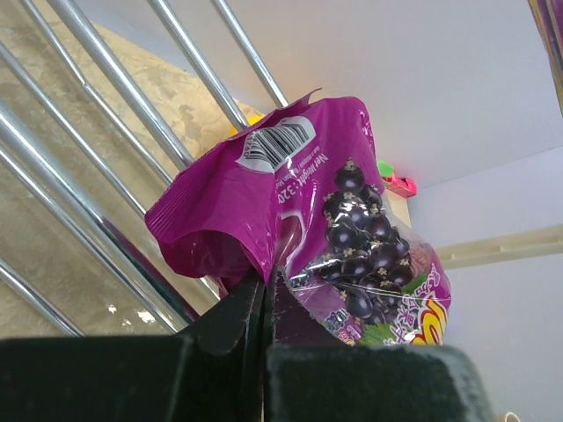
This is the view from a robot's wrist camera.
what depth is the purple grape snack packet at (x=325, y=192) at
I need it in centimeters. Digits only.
16.5
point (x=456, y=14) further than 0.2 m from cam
Yes
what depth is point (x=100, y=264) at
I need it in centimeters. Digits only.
31.4
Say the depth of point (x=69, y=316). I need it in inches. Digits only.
11.2
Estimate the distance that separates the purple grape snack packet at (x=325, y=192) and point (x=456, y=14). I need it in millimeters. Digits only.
402
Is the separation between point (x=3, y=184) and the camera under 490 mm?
Yes
